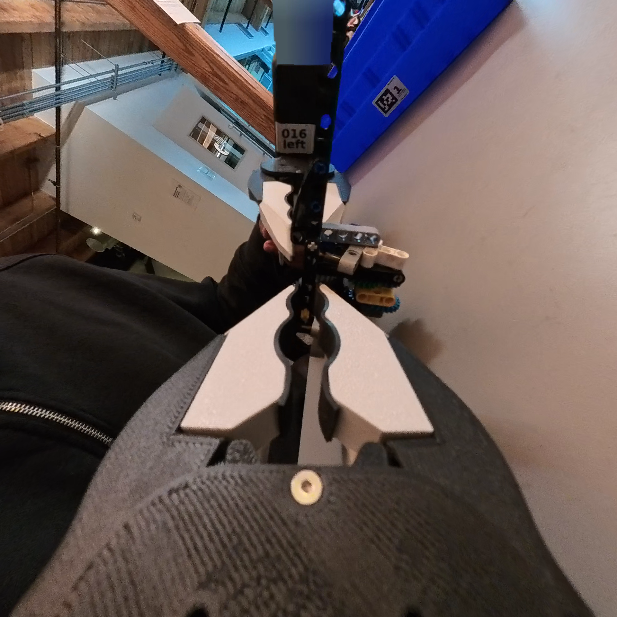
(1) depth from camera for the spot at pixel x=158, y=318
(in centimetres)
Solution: Maybe 31.8 cm.
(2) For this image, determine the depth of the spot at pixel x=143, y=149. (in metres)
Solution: That's 3.484 m.
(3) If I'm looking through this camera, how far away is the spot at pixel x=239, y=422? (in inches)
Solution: Close to 2.6 in.
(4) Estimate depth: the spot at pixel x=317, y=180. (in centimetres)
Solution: That's 11.4 cm.
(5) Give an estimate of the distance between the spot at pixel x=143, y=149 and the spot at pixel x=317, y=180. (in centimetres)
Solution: It comes to 454.4 cm.
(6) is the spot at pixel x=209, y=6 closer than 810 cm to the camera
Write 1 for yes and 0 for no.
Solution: 1
